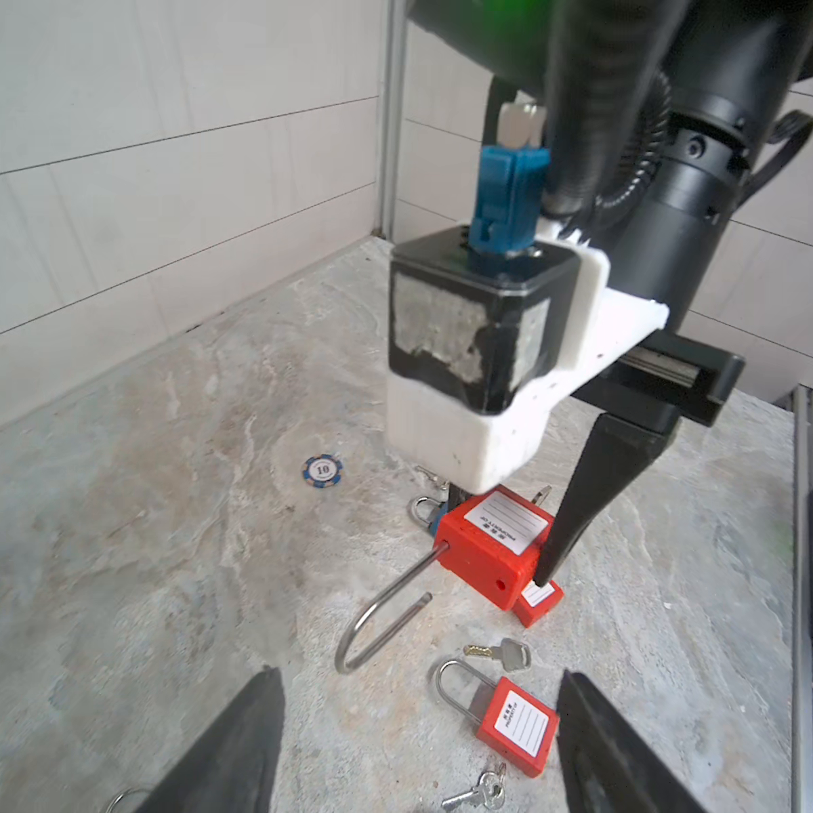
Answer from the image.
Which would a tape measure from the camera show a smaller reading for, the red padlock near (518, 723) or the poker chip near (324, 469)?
the red padlock

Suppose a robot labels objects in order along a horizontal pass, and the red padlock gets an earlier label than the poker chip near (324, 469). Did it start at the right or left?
right

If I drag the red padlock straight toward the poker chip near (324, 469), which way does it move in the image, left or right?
left

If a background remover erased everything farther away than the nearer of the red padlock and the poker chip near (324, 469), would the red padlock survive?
yes

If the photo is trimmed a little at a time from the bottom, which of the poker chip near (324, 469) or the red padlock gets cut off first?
the red padlock

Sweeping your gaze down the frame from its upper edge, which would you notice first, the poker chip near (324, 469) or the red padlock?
the poker chip

